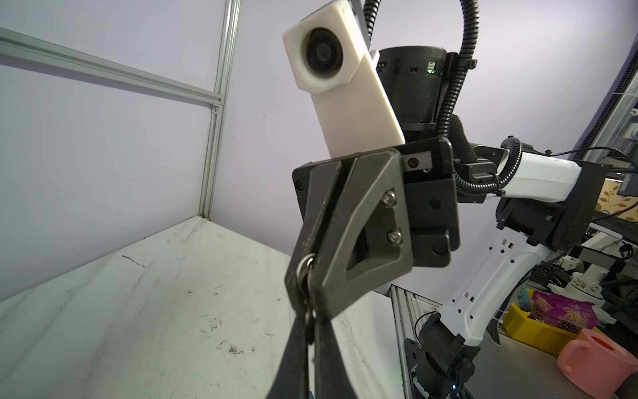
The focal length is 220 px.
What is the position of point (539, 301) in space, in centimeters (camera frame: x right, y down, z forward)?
(68.9, 29.8, 68.2)

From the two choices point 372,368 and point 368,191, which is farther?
point 372,368

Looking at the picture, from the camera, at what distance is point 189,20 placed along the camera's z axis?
0.559 m

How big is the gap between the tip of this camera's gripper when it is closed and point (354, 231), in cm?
4.1

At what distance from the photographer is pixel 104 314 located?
0.406 m

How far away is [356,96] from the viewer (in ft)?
0.406

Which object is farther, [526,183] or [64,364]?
[64,364]

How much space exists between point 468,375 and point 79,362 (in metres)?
0.628

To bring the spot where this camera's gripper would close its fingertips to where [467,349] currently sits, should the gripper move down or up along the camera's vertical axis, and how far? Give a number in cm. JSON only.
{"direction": "down", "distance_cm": 19.8}

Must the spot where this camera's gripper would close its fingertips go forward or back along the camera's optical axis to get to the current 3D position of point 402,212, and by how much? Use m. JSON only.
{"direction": "forward", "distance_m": 0.029}

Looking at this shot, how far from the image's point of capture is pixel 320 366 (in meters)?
0.065

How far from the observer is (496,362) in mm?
575

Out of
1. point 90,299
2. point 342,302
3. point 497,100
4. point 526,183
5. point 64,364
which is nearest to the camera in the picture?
point 342,302

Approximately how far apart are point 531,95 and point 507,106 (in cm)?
5.3

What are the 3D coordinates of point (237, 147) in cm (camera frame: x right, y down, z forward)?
(-26.2, -16.0, 77.8)

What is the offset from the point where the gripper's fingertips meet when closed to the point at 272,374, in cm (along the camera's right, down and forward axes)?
(-7.1, 24.3, 30.2)

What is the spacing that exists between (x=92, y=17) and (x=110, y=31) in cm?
3.1

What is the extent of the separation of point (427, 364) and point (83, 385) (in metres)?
0.572

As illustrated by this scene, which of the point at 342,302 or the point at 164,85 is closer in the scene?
the point at 342,302

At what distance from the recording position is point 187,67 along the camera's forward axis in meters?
0.595

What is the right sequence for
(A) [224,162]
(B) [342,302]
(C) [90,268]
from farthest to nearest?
(A) [224,162] > (C) [90,268] > (B) [342,302]

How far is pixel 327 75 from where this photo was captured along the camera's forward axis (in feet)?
0.393

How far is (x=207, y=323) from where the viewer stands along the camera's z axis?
447 mm

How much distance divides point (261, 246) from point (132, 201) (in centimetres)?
36.8

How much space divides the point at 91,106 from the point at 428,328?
2.530 ft

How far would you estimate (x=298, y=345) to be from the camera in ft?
0.240

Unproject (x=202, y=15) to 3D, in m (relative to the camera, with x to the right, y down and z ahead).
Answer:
(-0.293, -0.446, 0.593)
